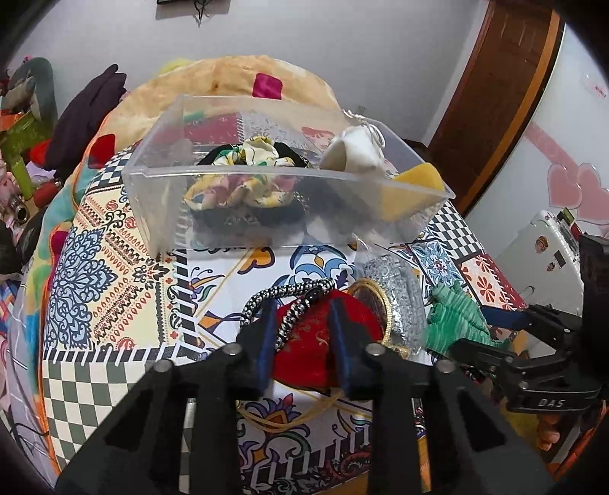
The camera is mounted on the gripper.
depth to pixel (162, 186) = 10.8 centimeters.
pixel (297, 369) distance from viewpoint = 11.1 centimeters.
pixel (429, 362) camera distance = 14.7 centimeters.
